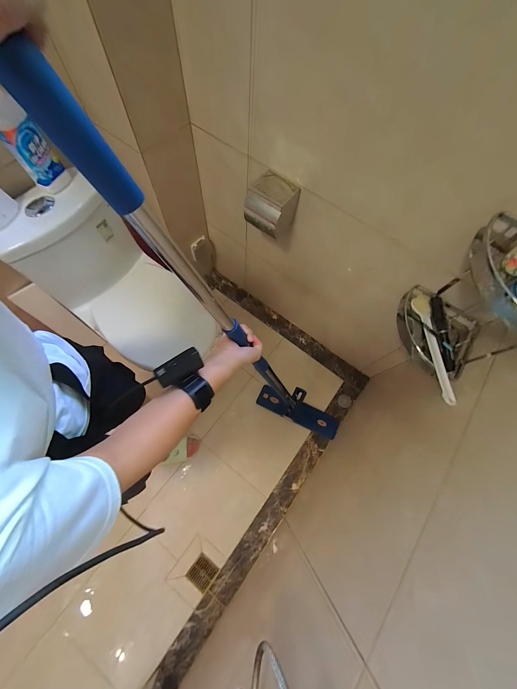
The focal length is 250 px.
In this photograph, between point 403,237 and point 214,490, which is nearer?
point 403,237

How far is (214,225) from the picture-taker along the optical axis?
1.077m

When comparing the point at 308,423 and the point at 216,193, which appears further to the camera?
the point at 308,423

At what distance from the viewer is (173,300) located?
0.973m

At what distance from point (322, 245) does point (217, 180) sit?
0.435 metres

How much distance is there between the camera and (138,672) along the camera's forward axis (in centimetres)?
86.2

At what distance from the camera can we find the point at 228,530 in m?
1.050

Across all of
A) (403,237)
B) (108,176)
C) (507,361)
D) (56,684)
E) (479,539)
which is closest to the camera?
(108,176)

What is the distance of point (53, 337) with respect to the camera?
1.381 ft

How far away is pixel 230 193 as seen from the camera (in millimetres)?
892

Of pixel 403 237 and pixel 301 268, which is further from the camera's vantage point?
pixel 301 268

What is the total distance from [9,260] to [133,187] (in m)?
0.718

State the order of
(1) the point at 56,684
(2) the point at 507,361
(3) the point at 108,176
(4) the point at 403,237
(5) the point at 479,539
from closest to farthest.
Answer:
(3) the point at 108,176 < (5) the point at 479,539 < (2) the point at 507,361 < (4) the point at 403,237 < (1) the point at 56,684

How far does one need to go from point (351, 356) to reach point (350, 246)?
568mm

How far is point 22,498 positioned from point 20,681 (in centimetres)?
137.5

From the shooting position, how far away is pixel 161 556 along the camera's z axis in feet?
3.287

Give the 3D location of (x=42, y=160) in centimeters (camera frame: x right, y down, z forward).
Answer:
(-53.8, -45.7, 62.2)

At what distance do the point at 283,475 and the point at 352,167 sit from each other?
1.169m

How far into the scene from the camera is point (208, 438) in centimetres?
118.3

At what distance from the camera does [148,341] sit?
99.0cm

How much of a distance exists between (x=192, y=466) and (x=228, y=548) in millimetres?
352

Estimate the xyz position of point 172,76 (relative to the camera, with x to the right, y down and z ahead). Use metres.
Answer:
(-0.228, -0.713, 0.663)

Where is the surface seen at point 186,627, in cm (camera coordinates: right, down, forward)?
(-26.9, 106.1, 93.7)
